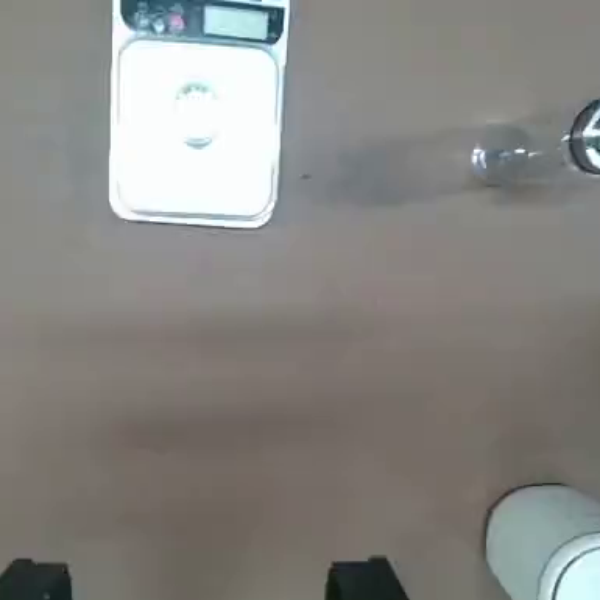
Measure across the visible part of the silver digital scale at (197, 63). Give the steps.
Real size ~ 14.7 cm
Edge pixels: (112, 109), (281, 114)
Apparent size = sqrt((281 - 112)**2 + (114 - 109)**2) = 169 px
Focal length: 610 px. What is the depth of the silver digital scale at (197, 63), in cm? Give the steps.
Depth = focal length * real size / apparent size = 610 * 14.7 / 169 = 53.1 cm
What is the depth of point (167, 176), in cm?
53.1
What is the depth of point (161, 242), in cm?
57.4
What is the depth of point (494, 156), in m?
0.567
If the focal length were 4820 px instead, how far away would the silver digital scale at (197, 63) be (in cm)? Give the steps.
Depth = focal length * real size / apparent size = 4820 * 14.7 / 169 = 419.3 cm
